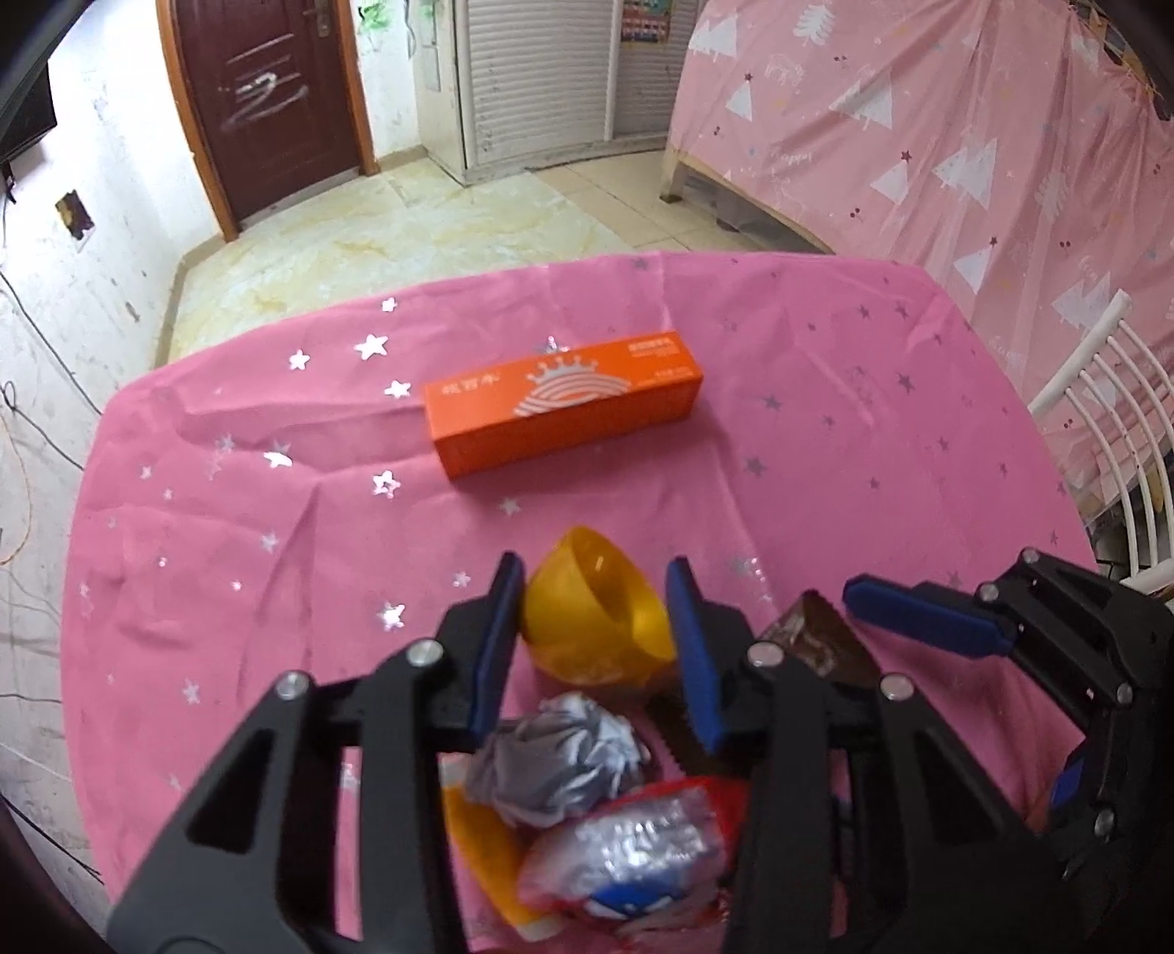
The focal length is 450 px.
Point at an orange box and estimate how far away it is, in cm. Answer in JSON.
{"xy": [563, 410], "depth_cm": 13.9}
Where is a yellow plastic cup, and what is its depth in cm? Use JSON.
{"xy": [596, 624], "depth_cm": 9.3}
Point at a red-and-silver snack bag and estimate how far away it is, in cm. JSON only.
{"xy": [630, 851], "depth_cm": 6.8}
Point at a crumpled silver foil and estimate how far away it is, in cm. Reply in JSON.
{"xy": [565, 756], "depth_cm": 8.4}
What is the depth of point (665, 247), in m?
1.510
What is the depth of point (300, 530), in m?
0.134
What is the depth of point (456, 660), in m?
0.079
